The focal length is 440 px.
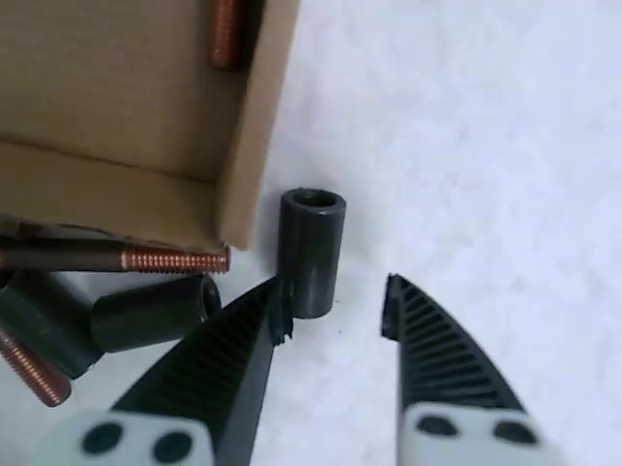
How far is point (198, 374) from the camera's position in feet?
0.318

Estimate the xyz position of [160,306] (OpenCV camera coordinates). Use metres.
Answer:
(-0.046, 0.021, 0.129)

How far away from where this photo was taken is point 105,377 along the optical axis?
0.504 ft

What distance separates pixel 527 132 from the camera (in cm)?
12.8

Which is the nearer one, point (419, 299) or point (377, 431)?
point (419, 299)

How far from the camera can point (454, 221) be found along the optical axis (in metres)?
0.137

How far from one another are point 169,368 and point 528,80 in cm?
12.0

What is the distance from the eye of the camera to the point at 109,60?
118mm

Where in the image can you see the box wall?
(256,127)

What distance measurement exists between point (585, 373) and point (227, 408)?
135 millimetres

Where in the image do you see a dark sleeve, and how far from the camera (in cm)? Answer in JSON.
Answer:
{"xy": [313, 250], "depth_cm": 12.1}

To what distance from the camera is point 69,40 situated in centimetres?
11.6

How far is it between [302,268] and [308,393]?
60 millimetres

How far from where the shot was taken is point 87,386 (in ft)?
0.508

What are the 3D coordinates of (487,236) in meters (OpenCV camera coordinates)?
(0.054, 0.001, 0.139)

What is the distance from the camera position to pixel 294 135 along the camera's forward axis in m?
0.127
